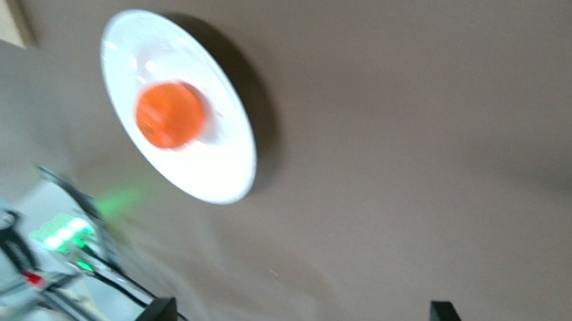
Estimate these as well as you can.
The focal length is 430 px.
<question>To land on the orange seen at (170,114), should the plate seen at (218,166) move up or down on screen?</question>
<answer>up</answer>
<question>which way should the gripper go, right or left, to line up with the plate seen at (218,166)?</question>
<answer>left</answer>
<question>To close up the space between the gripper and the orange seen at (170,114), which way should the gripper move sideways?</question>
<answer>left</answer>
